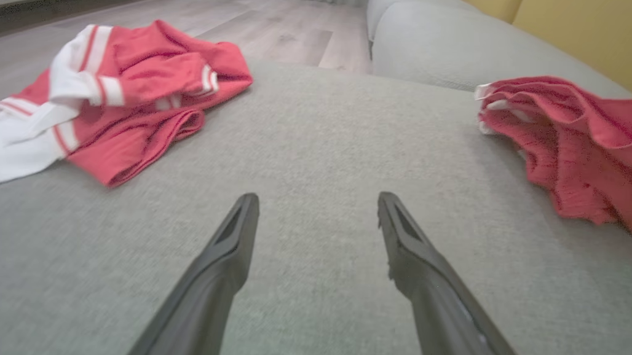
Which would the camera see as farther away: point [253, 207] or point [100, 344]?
point [100, 344]
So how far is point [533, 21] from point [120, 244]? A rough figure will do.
About 163 centimeters apart.
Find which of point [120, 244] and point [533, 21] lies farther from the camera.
I'd go with point [533, 21].
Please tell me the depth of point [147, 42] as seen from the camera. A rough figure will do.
27 centimeters.
